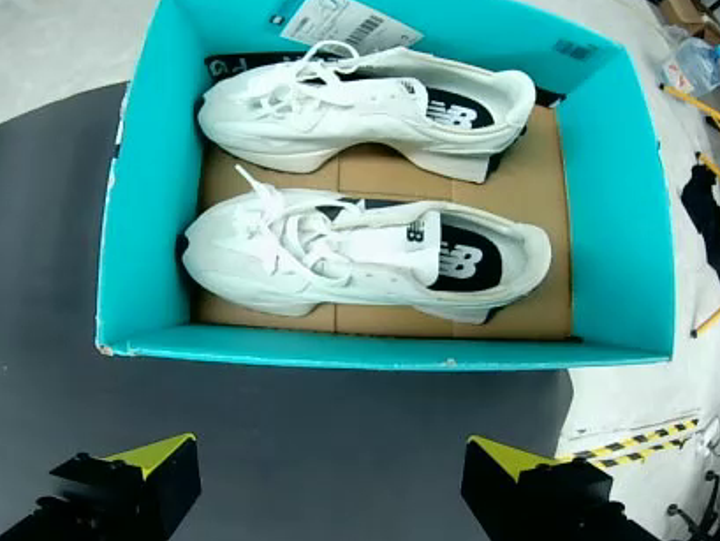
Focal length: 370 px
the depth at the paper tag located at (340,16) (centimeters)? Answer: 26.9 centimeters from the camera.
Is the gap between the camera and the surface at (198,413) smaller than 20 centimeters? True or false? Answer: false
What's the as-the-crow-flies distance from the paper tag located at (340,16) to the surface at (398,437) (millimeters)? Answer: The distance is about 396 millimeters.
